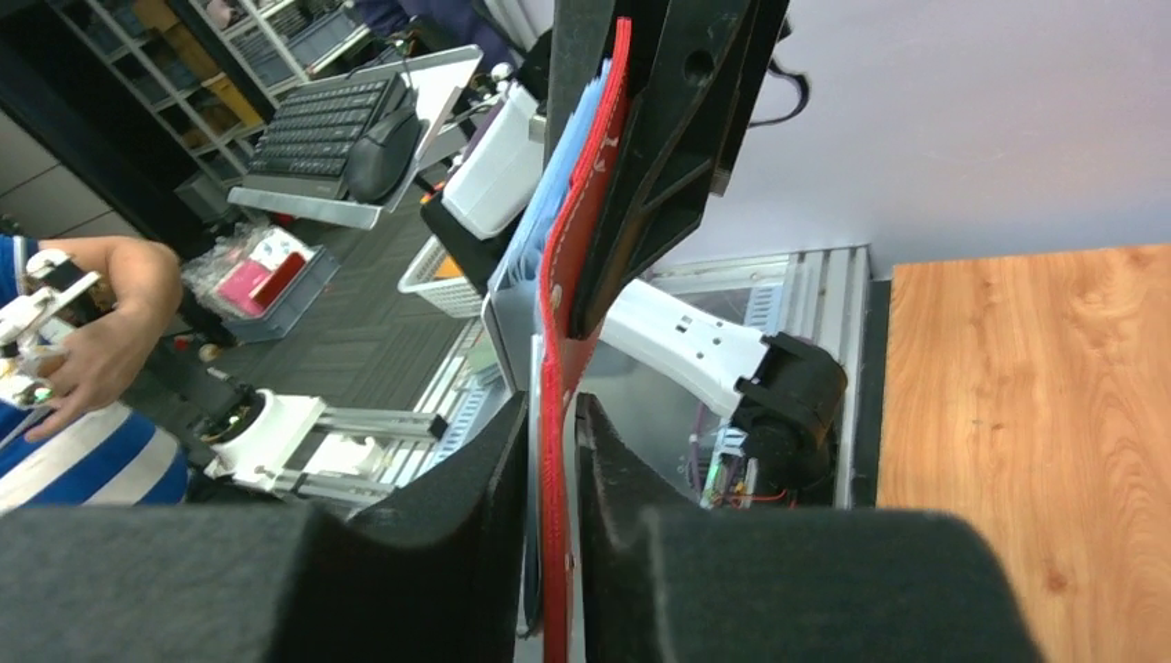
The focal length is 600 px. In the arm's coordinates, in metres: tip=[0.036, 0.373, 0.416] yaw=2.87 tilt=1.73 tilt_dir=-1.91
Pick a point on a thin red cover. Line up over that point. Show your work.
Thin red cover: at (558, 569)
Spot straight below the gripper: below the image
Error right in the image ≈ 0.007 m
Error up in the image ≈ -0.050 m, ignoring height (the point only appears above the landing spot because of the viewpoint)
Image right, in the arm's axes = (cos(yaw), sin(yaw)) = (cos(2.87), sin(2.87)) = (-0.963, 0.268)
Image up, in the arm's axes = (-sin(yaw), cos(yaw)) = (-0.268, -0.963)
Move = error right × image right + error up × image up = 0.007 × (-0.963, 0.268) + (-0.050) × (-0.268, -0.963) = (0.007, 0.050) m
Target = tip + move = (0.036, 0.373) + (0.007, 0.050) = (0.043, 0.423) m
Length of the move = √(0.007² + 0.050²) = 0.050 m
Already lined up (within 0.02 m)? 0.050 ≥ 0.02, so no
